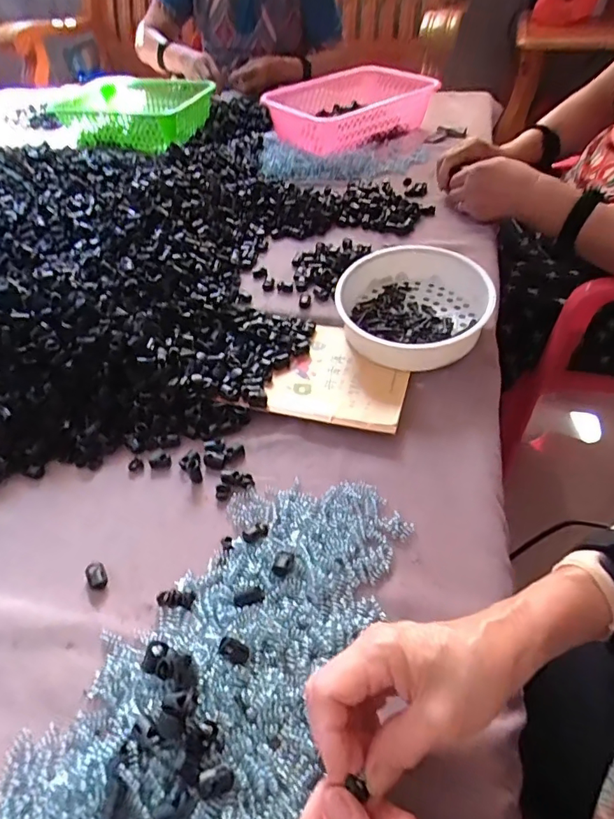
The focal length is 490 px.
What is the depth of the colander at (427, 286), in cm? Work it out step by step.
Edges: (335, 305), (496, 305)
Physical span ≈ 17.7 cm
Span in pixels = 496 - 335 = 161 px
Distance from the camera = focal length × physical span / span in pixels = 490 × 17.7 / 161 = 53.9 cm
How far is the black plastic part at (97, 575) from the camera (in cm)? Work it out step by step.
Edges: (96, 561), (96, 591)
Physical span ≈ 2.4 cm
Span in pixels = 591 - 561 = 30 px
Distance from the camera = focal length × physical span / span in pixels = 490 × 2.4 / 30 = 39.2 cm
